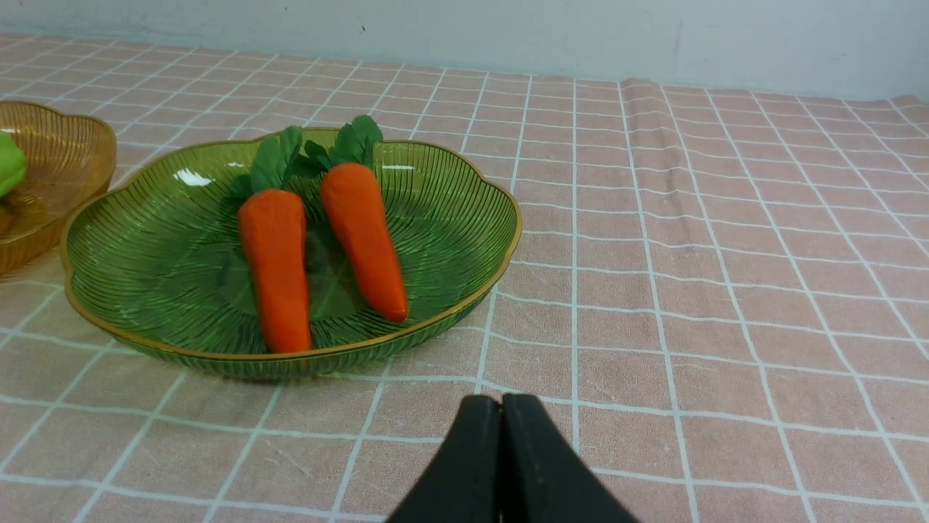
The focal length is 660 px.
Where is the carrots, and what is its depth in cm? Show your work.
Location: (276, 266)
Edges: (241, 242), (305, 239)
Span in the image = √((305 − 241)² + (242 − 239)²) = 64 px
True span ≈ 3.5 cm
Distance = focal length × true span / span in the image = 660 × 3.5 / 64 = 36.1 cm
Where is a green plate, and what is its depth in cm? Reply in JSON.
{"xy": [144, 255], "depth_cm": 39.1}
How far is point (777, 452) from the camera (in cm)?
30.9
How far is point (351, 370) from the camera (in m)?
0.340
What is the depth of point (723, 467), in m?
0.300
